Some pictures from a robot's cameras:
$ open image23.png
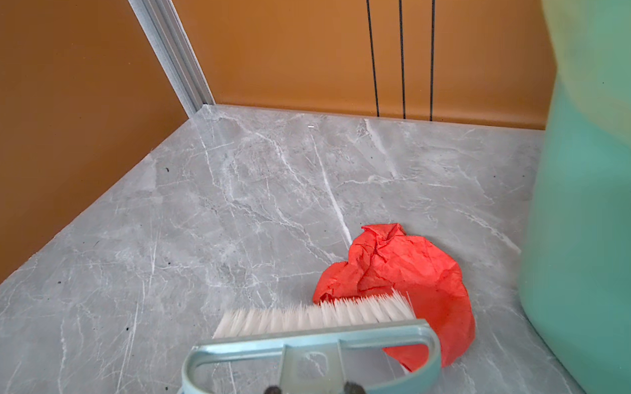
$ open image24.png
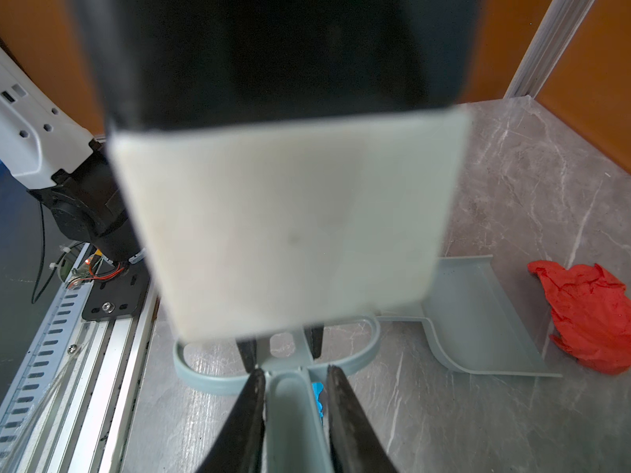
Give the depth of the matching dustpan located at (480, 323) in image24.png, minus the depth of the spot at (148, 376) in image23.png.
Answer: 0.05 meters.
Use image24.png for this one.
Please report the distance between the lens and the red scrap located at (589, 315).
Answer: 0.31 meters.
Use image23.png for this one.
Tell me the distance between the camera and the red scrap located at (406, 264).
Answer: 0.27 meters.
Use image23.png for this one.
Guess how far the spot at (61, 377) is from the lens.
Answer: 0.28 meters.
